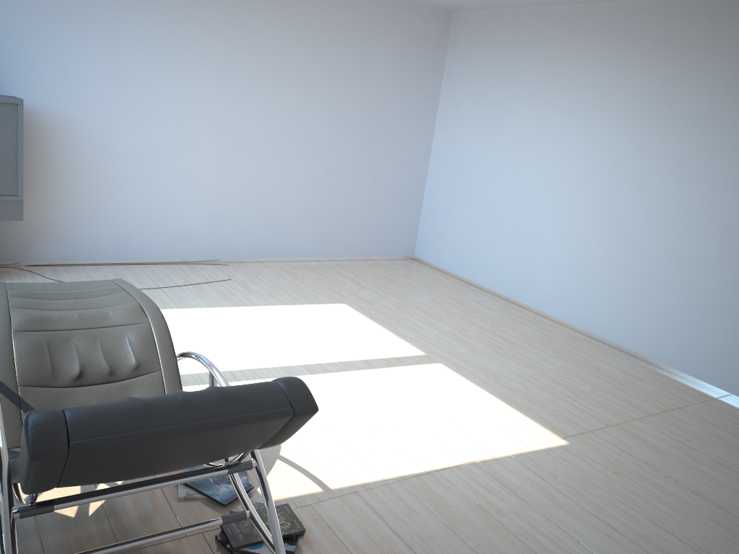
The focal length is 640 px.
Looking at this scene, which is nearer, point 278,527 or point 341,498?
point 278,527

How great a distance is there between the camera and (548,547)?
282 cm

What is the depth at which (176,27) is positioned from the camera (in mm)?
5737

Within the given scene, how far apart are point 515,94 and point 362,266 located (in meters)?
2.48

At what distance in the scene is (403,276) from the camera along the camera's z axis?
713 cm

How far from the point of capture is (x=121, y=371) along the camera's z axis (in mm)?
2723

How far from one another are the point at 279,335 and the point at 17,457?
2930mm

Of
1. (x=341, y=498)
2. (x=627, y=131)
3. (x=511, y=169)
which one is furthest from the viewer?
(x=511, y=169)

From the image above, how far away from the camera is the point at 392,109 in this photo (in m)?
7.24

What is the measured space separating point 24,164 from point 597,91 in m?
5.04

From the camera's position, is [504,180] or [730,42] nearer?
[730,42]

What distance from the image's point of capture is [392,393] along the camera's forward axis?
4140mm

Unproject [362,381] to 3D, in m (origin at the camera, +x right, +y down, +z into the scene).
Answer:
(-0.05, 0.69, 4.26)

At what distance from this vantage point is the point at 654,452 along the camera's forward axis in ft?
12.6

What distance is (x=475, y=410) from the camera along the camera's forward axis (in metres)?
4.06

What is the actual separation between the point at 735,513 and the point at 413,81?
545 centimetres

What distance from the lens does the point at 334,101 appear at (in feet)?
22.4

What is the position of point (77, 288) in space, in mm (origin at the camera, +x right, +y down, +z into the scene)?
(-1464, 56, 3210)

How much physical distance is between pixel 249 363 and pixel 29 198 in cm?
274

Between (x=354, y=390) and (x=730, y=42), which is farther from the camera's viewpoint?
(x=730, y=42)

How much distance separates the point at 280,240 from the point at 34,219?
239 cm

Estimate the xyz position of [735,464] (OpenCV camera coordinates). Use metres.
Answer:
(2.19, 1.13, 3.84)

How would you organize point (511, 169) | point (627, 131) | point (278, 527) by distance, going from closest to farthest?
1. point (278, 527)
2. point (627, 131)
3. point (511, 169)
